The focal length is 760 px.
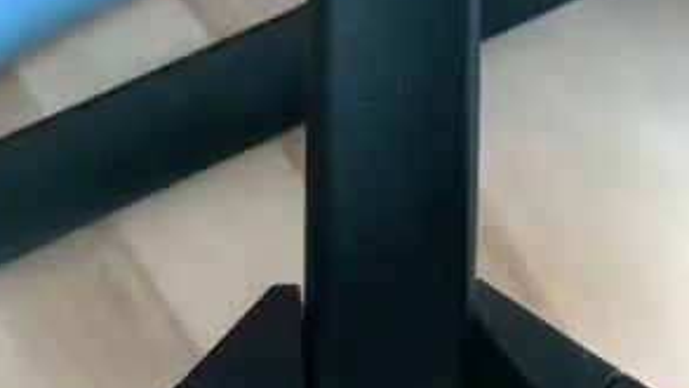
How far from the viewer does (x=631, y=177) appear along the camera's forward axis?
139 millimetres

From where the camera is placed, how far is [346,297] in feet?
0.282

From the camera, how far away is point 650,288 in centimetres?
14.1

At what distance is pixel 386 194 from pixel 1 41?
2.99 inches

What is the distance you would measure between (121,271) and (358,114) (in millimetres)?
69

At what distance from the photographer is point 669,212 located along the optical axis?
0.140 metres

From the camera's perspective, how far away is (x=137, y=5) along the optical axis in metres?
0.130

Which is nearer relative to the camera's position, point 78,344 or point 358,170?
point 358,170

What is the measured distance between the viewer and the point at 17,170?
126mm

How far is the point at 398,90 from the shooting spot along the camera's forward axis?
84 millimetres

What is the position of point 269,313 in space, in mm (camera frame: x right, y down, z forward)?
(-9, 14, 92)

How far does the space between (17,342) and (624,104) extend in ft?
0.381

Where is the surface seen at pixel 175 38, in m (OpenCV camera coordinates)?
(-0.029, -0.027, 0.131)

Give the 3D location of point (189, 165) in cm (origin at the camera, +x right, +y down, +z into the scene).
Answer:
(-2.6, -0.5, 12.8)

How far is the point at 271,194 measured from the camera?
0.444 feet

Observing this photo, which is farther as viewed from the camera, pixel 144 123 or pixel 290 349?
pixel 144 123

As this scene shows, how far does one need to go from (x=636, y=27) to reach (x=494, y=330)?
74 mm

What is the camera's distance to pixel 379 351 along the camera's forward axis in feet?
0.284

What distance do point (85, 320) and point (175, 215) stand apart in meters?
0.025

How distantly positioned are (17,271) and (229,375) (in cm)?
7.5

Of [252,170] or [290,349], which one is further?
[252,170]
